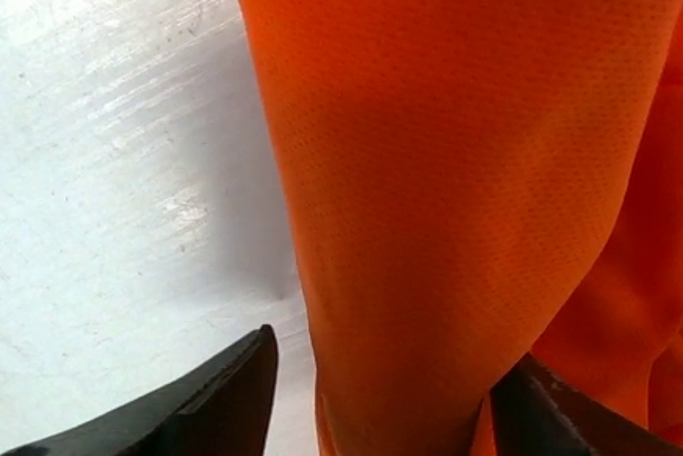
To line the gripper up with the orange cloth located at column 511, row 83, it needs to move 20 millimeters to the right.
